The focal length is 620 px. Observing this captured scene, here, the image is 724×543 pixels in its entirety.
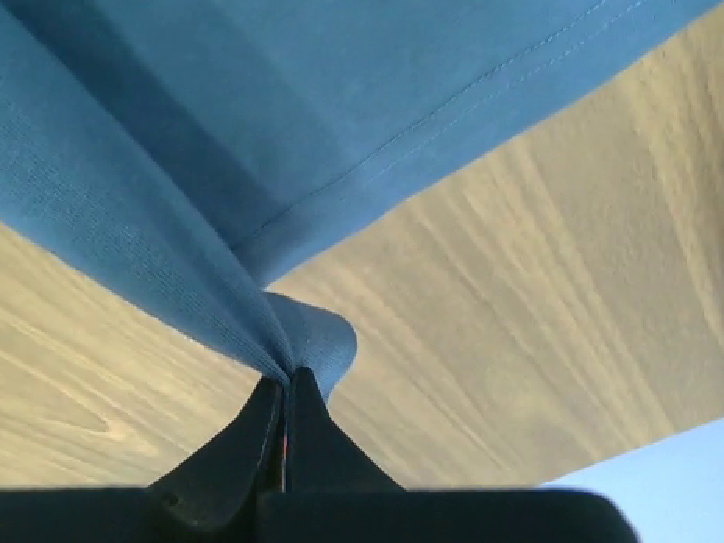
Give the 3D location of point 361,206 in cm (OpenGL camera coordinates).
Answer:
(-0.1, 2.0, -19.4)

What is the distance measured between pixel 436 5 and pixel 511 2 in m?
0.019

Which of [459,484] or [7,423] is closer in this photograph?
[7,423]

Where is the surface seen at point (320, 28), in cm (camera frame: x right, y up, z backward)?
(-1.1, 6.0, -15.5)

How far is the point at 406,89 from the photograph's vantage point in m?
0.170

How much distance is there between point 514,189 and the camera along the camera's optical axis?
0.661 feet

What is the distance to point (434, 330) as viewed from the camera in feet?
0.801

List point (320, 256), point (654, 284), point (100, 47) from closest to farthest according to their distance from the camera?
point (100, 47) < point (320, 256) < point (654, 284)

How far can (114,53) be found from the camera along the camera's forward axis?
0.491ft

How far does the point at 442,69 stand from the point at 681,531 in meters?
0.317

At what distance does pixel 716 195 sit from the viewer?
0.713 ft

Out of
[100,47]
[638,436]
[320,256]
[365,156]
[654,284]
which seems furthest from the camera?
[638,436]

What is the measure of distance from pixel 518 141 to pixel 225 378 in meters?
0.143

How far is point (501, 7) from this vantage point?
0.159 meters

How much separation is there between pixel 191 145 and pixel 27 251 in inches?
2.64

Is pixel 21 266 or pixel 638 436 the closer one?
pixel 21 266

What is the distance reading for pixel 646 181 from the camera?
208 mm

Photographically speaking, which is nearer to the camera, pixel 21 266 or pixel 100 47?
pixel 100 47

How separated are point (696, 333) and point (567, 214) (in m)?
0.106

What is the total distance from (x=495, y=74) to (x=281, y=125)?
59mm

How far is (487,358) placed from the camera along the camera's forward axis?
0.263m

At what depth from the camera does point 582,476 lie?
0.355 metres

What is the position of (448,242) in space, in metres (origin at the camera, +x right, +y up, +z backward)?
(0.029, 0.010, -0.213)
